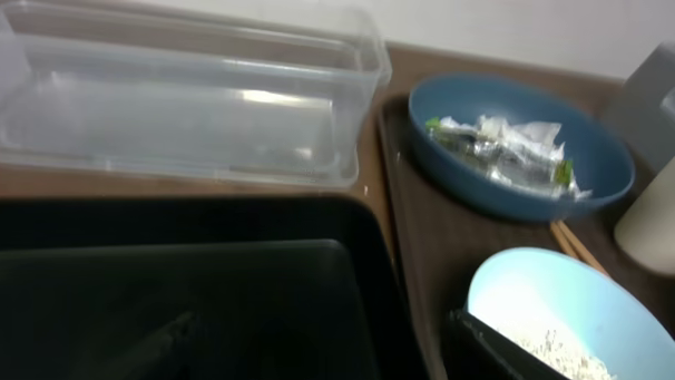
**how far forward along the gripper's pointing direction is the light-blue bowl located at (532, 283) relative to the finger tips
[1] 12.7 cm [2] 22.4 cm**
[1] 12.7 cm

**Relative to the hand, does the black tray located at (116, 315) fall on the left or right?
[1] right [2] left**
[2] left

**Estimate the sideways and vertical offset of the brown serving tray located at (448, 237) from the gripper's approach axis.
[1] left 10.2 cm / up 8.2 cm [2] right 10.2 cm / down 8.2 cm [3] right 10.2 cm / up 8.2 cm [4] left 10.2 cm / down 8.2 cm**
[2] right 10.2 cm / down 8.2 cm

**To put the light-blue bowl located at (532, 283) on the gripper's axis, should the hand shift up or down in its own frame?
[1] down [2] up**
[1] down

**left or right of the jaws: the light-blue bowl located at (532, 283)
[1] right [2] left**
[1] right

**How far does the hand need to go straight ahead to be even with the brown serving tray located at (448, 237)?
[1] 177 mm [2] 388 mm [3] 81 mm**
[1] 177 mm

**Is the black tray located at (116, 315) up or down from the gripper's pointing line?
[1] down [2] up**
[1] down

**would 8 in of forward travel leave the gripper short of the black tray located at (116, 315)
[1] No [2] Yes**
[1] No

